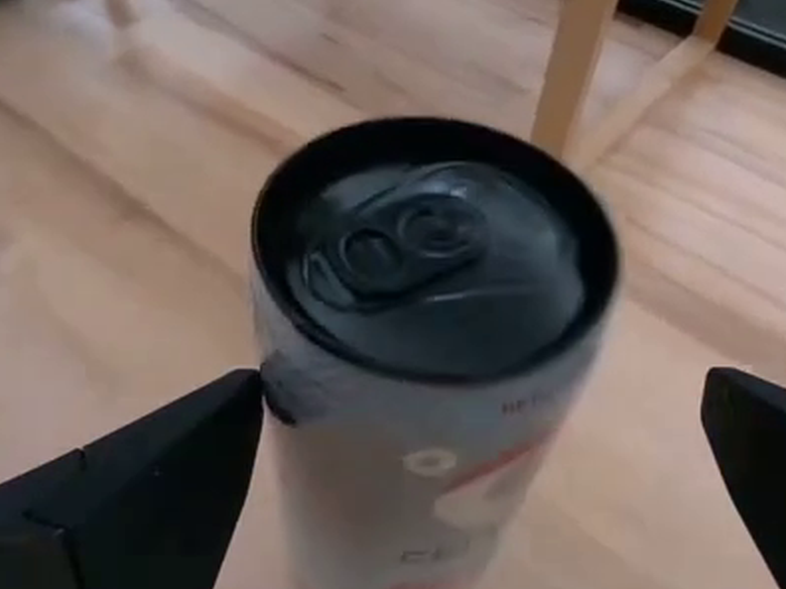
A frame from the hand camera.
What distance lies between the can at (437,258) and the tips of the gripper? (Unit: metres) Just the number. 0.031
